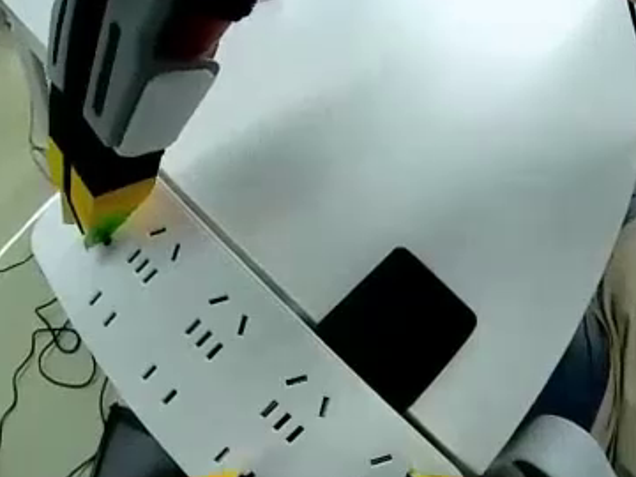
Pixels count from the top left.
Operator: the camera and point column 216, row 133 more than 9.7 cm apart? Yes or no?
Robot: yes
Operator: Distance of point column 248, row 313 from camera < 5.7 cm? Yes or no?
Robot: no
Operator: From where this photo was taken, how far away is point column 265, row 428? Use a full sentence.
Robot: The range from the camera to point column 265, row 428 is 11.6 cm.
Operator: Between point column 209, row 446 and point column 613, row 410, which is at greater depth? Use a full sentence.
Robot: Given point column 209, row 446 and point column 613, row 410, the farther one from the lens is point column 613, row 410.
